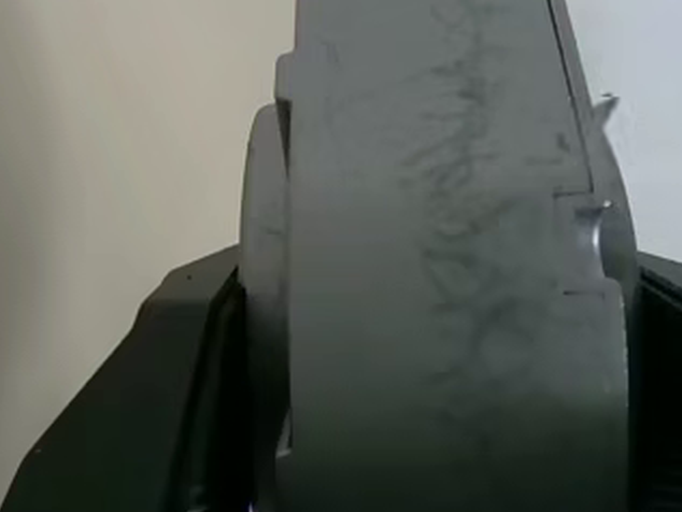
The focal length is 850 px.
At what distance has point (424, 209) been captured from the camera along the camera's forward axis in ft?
0.263

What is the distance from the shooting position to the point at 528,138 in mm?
82

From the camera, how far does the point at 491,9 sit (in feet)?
0.303

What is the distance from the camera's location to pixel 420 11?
0.308ft

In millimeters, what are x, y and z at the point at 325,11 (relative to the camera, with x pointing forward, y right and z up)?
(95, -2, 28)

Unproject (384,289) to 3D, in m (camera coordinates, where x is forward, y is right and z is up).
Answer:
(0.077, 0.004, -0.003)

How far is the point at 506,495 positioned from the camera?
0.237 feet

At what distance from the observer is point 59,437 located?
69mm

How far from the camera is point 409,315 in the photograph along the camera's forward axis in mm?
76

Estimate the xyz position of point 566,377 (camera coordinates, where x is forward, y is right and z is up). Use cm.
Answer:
(7.2, 1.9, -1.0)

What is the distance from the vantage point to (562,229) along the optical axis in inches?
3.02

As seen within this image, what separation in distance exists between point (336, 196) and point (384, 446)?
0.023m

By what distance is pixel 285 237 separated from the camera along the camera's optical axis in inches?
3.25

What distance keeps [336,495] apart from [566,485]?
0.063ft

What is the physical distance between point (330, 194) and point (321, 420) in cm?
2.1

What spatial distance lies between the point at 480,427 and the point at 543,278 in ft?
0.046

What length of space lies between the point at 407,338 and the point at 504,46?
0.114 ft
